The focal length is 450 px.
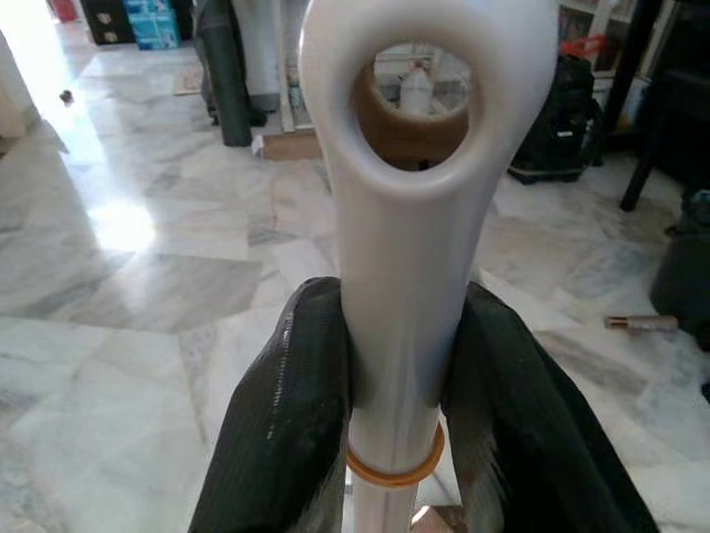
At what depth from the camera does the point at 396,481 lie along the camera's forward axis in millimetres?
105

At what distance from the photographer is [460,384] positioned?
7.9cm

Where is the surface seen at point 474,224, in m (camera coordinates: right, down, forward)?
(0.016, -0.006, 0.063)

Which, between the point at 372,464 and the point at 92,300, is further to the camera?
the point at 92,300

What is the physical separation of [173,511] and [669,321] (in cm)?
108.4

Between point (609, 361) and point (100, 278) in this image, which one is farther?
point (100, 278)

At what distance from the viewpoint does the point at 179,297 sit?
3.696 feet

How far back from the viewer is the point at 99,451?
2.690ft

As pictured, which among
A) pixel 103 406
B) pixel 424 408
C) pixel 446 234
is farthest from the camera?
pixel 103 406

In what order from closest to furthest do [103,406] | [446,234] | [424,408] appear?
[446,234] → [424,408] → [103,406]

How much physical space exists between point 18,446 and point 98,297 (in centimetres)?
39.4

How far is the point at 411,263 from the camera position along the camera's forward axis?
0.063 meters

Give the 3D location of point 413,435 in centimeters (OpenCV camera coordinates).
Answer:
(1.1, 3.6, 9.4)

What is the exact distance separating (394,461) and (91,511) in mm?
876

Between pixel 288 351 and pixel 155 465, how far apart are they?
0.886m

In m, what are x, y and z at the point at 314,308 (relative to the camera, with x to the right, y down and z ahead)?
(-0.008, 0.007, 0.076)

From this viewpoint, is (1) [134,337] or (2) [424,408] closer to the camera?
(2) [424,408]

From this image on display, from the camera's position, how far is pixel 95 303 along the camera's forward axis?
1110mm

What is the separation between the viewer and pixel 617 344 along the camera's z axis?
3.295ft

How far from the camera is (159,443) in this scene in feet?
2.719

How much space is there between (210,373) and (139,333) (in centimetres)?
22.1

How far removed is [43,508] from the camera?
756 mm

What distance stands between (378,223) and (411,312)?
0.016 meters
